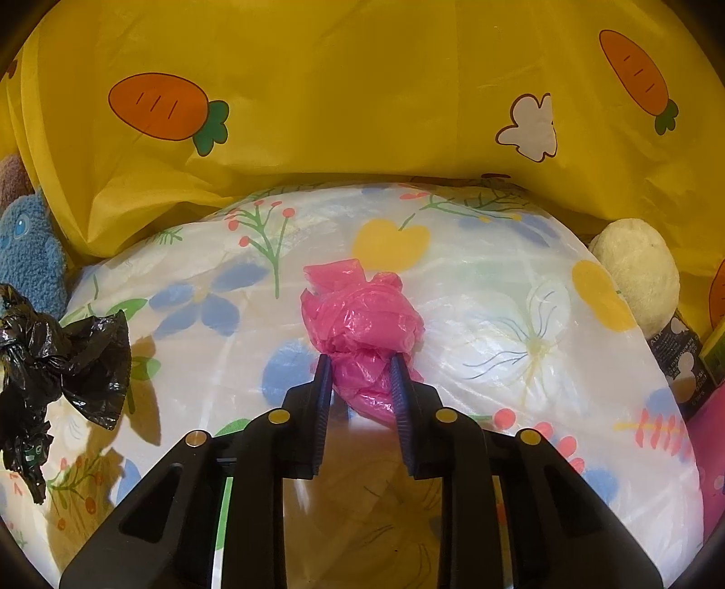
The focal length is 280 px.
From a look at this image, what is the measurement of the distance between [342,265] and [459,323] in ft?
0.271

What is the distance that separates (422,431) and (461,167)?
217mm

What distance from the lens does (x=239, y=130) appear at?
220 mm

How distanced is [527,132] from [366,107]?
4.88 inches

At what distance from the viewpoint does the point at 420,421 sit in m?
0.078

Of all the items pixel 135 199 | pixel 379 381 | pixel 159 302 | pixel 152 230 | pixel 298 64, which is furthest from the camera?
pixel 152 230

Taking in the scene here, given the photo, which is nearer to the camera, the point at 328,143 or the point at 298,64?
the point at 298,64

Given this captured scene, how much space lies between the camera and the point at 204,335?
17.6 cm

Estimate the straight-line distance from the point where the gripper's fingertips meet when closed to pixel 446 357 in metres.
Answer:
0.050

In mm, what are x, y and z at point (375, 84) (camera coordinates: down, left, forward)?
(-151, -11, 157)

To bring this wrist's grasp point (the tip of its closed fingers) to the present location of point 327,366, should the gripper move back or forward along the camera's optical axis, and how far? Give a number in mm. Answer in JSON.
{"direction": "back", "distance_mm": 18}

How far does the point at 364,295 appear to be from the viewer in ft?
0.424

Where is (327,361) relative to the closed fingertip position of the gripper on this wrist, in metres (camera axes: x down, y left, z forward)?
(-0.010, 0.015, -0.015)

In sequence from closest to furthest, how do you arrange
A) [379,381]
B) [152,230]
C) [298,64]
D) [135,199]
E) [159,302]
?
[379,381] < [298,64] < [159,302] < [135,199] < [152,230]

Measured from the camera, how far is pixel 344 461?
0.117 m

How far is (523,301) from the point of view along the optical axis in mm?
159

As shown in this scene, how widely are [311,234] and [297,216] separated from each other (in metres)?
0.025

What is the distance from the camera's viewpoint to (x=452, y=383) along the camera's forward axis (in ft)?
0.451

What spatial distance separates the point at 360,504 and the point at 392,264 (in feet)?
0.504

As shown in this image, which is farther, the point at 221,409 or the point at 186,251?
the point at 186,251

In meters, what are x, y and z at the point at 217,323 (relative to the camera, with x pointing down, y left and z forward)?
(0.019, 0.104, 0.184)

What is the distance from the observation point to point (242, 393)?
14.5 centimetres

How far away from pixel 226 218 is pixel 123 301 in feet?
0.442

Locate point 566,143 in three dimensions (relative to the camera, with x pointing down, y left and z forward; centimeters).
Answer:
(-13.3, -17.8, 16.5)

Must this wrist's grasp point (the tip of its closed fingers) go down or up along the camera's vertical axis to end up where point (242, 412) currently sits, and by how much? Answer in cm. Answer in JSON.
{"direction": "down", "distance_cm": 2.8}

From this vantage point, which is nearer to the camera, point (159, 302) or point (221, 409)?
point (221, 409)

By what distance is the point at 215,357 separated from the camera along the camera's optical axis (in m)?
0.164
